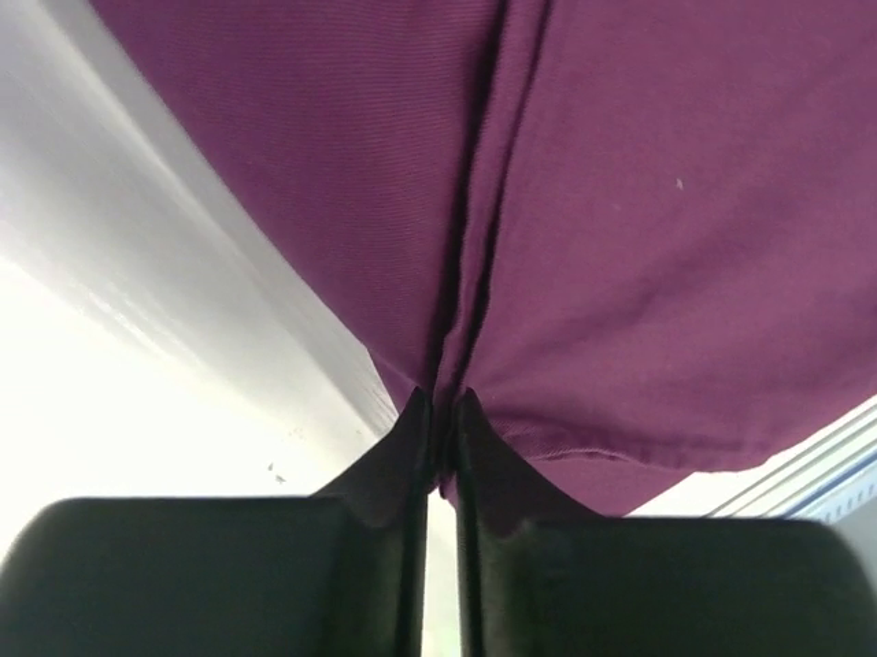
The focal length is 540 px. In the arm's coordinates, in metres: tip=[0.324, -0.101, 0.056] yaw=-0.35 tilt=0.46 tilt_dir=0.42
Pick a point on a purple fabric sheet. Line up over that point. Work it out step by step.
Purple fabric sheet: at (592, 212)
Spot straight below the gripper: (443, 405)
Offset right in the picture ≈ 0.050 m
Offset up in the picture ≈ 0.046 m
Picture right, in the arm's axes = (cos(yaw), sin(yaw)) = (cos(-0.35), sin(-0.35)) = (0.939, -0.343)
Picture up, in the arm's axes = (-sin(yaw), cos(yaw)) = (0.343, 0.939)
Move = offset right * picture right + offset up * picture up = 0.050 * (0.939, -0.343) + 0.046 * (0.343, 0.939) = (0.063, 0.026) m
Target = tip + move = (0.324, -0.101) + (0.063, 0.026) = (0.387, -0.075) m
Length of the move = sqrt(0.063^2 + 0.026^2) = 0.068 m
Lined up before the move (within 0.02 m)? 0.068 >= 0.02, so no
